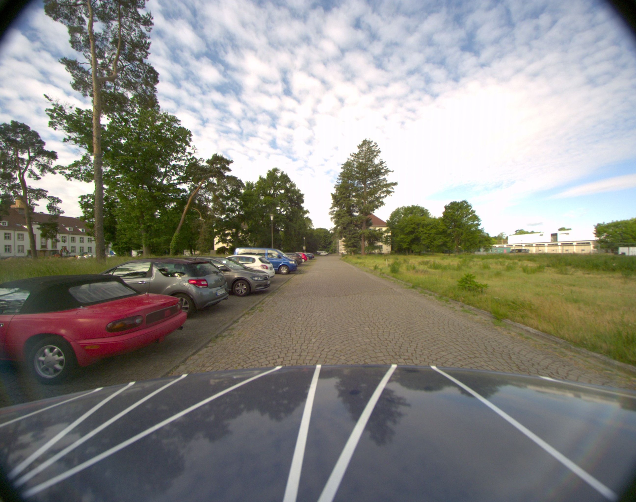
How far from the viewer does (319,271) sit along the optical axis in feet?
63.7

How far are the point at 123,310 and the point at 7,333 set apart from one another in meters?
1.03

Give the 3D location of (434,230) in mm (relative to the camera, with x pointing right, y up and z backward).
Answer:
(28207, 5751, -54642)

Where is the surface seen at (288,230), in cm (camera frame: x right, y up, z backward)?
(-908, 701, -6680)

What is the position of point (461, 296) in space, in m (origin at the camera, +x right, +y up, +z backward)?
(4.62, -1.38, -7.24)

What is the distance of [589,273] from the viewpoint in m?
13.4

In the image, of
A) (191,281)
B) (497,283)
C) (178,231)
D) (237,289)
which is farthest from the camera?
(178,231)

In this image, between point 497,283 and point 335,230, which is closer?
point 497,283

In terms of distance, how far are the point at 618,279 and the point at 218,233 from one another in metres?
58.1

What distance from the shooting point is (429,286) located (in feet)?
29.8

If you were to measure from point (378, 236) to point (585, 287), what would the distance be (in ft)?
145

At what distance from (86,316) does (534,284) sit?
1512 cm

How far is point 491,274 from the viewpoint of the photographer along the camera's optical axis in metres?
14.1

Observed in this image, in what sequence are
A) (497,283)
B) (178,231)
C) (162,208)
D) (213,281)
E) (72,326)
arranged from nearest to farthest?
(72,326)
(213,281)
(497,283)
(178,231)
(162,208)

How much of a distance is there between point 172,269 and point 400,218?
78414 millimetres

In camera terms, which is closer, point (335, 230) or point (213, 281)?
point (213, 281)

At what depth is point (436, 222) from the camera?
5419 centimetres

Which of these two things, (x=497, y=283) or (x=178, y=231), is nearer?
(x=497, y=283)

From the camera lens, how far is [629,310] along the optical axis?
600cm

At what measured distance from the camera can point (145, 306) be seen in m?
3.82

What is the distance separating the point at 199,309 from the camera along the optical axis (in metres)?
5.33

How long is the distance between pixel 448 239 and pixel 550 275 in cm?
3334

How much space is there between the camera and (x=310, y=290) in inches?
389
